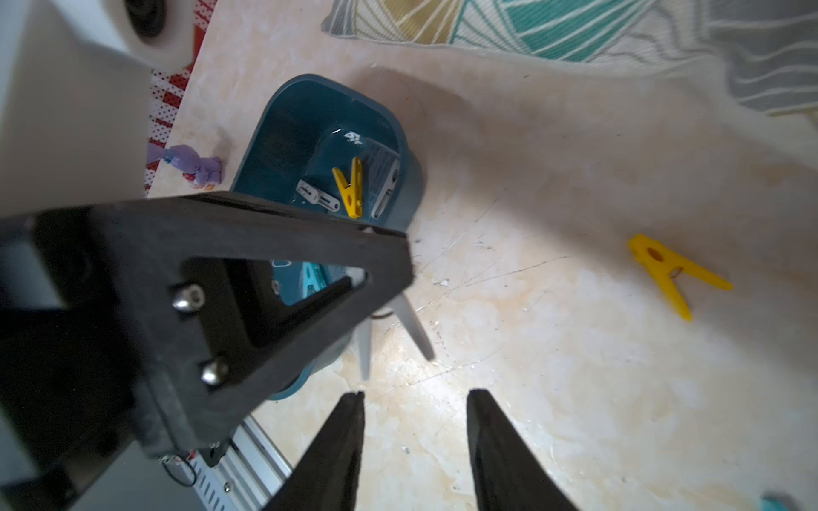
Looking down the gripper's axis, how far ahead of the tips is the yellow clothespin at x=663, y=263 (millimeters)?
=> 99 millimeters
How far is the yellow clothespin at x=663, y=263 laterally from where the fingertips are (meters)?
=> right 0.154 meters
